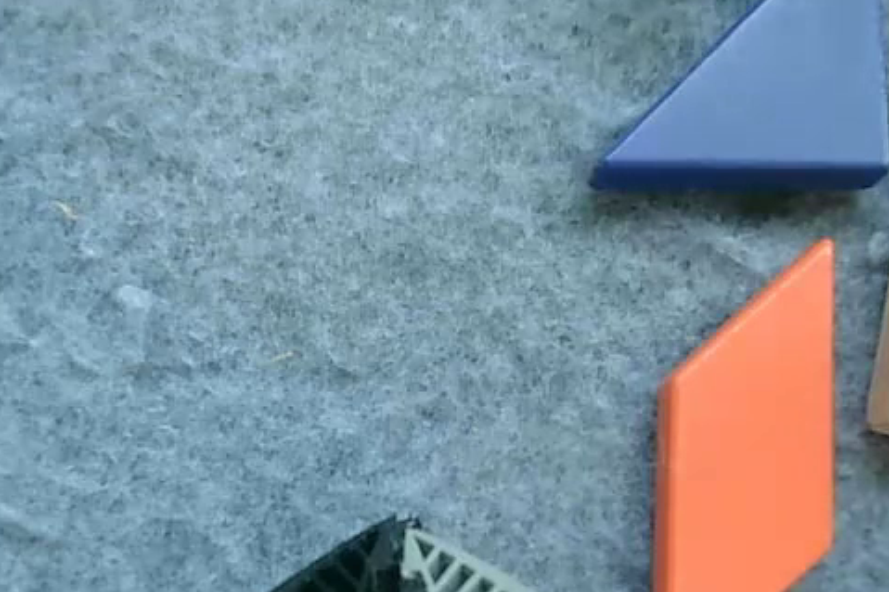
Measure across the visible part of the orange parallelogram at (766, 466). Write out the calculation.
Real span ≈ 2.6 cm
Edges: (659, 463), (831, 469)
Span in the image = √((831 - 659)² + (469 - 463)²) = 172 px
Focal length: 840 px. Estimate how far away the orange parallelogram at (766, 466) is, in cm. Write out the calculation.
Depth = focal length × real span / span in the image = 840 × 2.6 / 172 = 12.7 cm
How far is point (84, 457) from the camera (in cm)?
13.5
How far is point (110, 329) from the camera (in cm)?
13.7
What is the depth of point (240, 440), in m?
0.14
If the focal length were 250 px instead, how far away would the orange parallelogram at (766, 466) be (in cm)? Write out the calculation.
Depth = focal length × real span / span in the image = 250 × 2.6 / 172 = 3.8 cm
